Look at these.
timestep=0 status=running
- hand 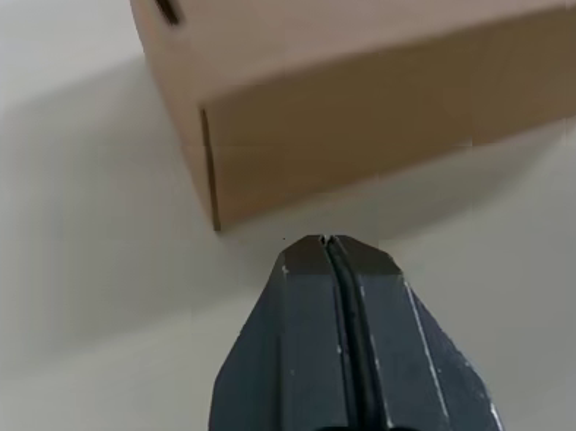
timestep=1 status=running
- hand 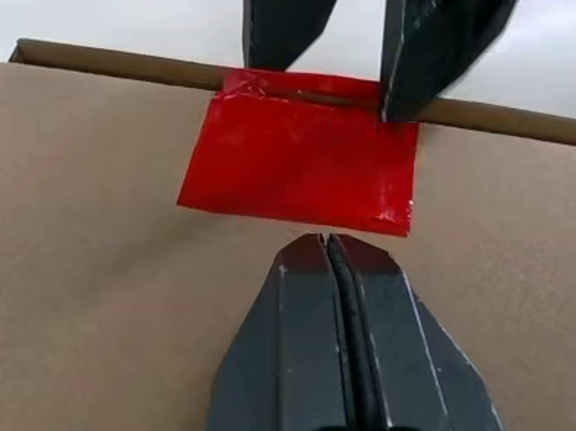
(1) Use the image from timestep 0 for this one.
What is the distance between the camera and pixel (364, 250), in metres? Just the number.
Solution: 0.083
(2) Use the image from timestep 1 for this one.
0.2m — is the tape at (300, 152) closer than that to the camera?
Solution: Yes
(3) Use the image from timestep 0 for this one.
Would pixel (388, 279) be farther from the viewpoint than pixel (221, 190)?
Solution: No
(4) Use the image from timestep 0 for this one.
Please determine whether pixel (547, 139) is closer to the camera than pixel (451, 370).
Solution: No
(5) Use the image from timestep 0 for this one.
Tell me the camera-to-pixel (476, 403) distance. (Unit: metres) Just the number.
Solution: 0.060
